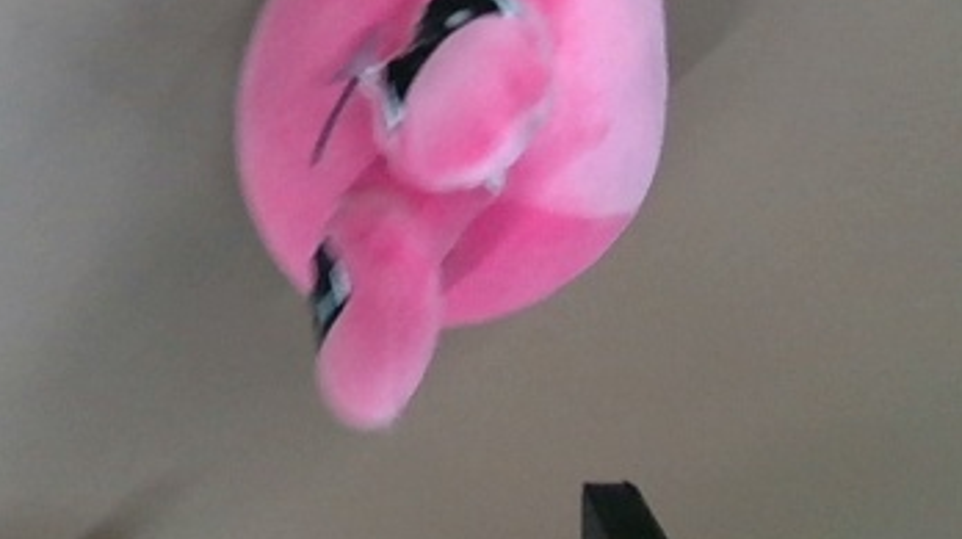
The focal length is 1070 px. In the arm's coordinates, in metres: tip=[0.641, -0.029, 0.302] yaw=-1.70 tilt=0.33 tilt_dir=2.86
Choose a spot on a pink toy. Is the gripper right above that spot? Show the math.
Pink toy: pixel (457, 111)
Where the gripper would land: (331, 29)
Gap right in the picture ≈ 0.036 m
Gap up in the picture ≈ 0.008 m (measured in the arm's xy plane; from this camera angle, the point appears below the landing spot)
Picture right, in the arm's axes = (cos(yaw), sin(yaw)) = (cos(-1.70), sin(-1.70)) = (-0.129, -0.992)
Picture up, in the arm's axes = (-sin(yaw), cos(yaw)) = (0.992, -0.129)
Move = gap right * picture right + gap up * picture up = 0.036 * (-0.129, -0.992) + 0.008 * (0.992, -0.129) = (0.003, -0.037) m
New position = tip + move = (0.641, -0.029) + (0.003, -0.037) = (0.644, -0.066) m
Length of the move = sqrt(0.003^2 + (-0.037)^2) = 0.037 m
Lined up (within 0.02 m)? 0.037 >= 0.02, so no
